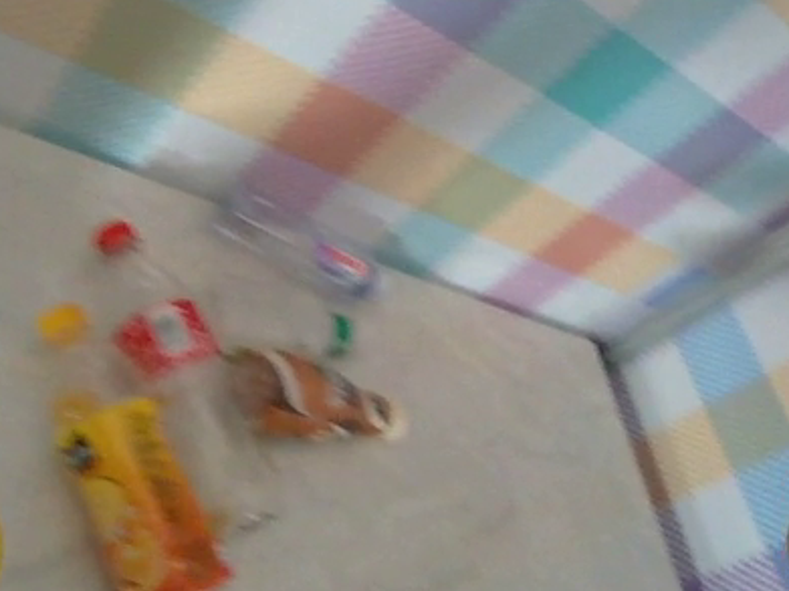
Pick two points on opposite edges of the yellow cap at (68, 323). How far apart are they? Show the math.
True size ≈ 3.1 cm
Edge pixels: (39, 333), (87, 317)
Size in pixels = √((87 - 39)² + (333 - 317)²) = 51 px
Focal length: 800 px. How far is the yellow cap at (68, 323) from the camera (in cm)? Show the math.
Distance from the camera = focal length · true size / size in pixels = 800 · 3.1 / 51 = 48.6 cm
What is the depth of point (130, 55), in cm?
60.9
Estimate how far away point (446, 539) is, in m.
0.672
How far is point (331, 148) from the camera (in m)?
0.720
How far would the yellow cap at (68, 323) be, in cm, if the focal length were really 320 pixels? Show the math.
Distance from the camera = focal length · true size / size in pixels = 320 · 3.1 / 51 = 19.5 cm
